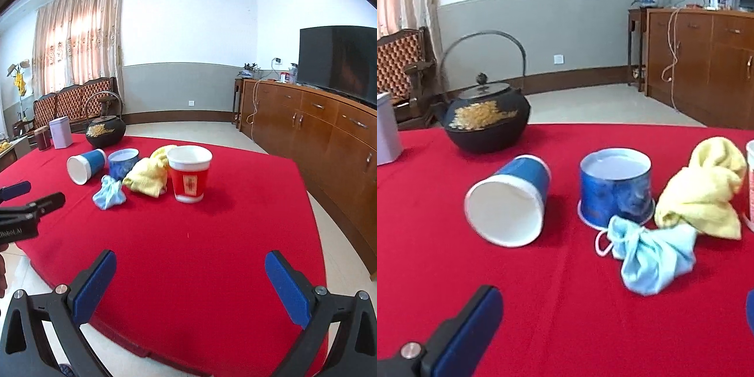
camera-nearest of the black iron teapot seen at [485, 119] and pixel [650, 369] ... Pixel [650, 369]
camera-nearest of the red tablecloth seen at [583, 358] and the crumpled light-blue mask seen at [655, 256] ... The red tablecloth
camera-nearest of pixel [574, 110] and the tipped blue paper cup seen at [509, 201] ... The tipped blue paper cup seen at [509, 201]
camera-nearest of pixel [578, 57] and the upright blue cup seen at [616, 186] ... The upright blue cup seen at [616, 186]
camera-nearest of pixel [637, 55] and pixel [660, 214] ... Pixel [660, 214]
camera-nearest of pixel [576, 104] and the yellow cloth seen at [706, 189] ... The yellow cloth seen at [706, 189]
